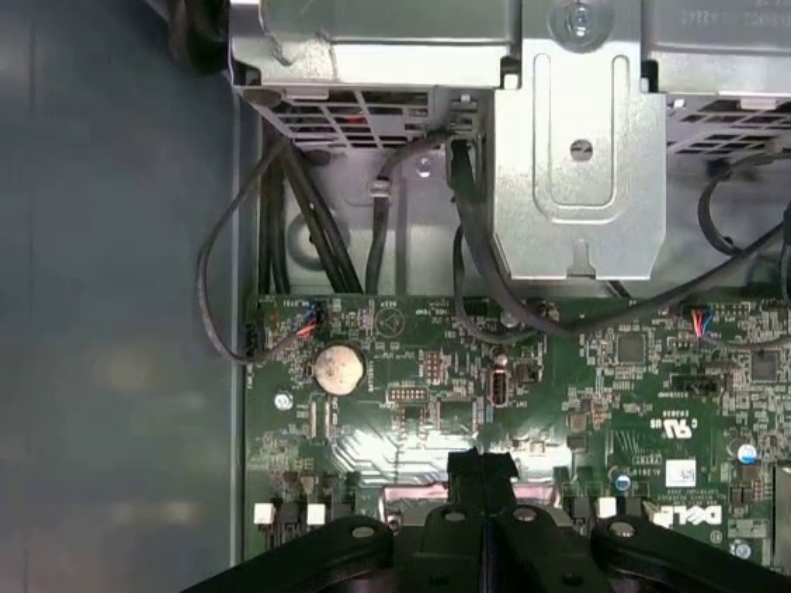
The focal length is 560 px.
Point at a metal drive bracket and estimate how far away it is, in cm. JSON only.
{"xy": [579, 121], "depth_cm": 15.4}
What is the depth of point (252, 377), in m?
0.233
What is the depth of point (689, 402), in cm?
23.8
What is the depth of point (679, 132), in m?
0.205
